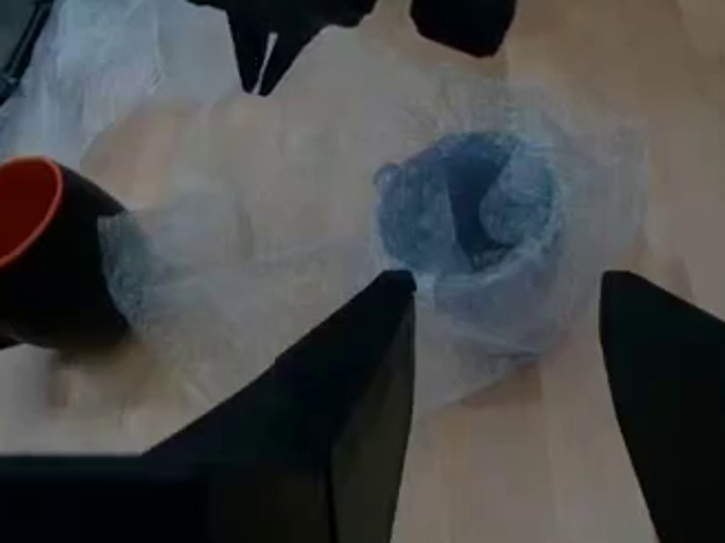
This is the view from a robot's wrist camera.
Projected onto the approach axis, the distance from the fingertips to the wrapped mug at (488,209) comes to 24 cm.
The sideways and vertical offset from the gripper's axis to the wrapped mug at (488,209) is 1 cm to the right and 8 cm down.
